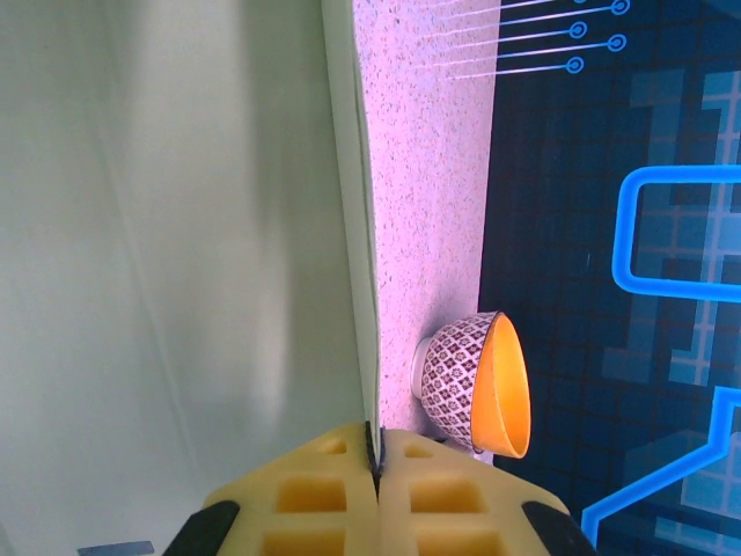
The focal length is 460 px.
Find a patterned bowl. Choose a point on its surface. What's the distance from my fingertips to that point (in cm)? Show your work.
Where the fingertips would meet: pixel (379, 451), depth ≈ 9.3 cm
Patterned bowl: pixel (469, 373), depth ≈ 32.3 cm
Forward = object depth − fingertip depth = 32.3 − 9.3 = 23.0 cm
Right of the fingertips ≈ 6.8 cm
Down from the fingertips ≈ 3.0 cm
Total distance = √(forward² + right² + down²) = √(23.0² + 6.8² + 3.0²) = 24.2 cm
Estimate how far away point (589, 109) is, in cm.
48.6
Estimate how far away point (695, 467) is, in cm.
46.4
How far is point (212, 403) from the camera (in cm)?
16.8
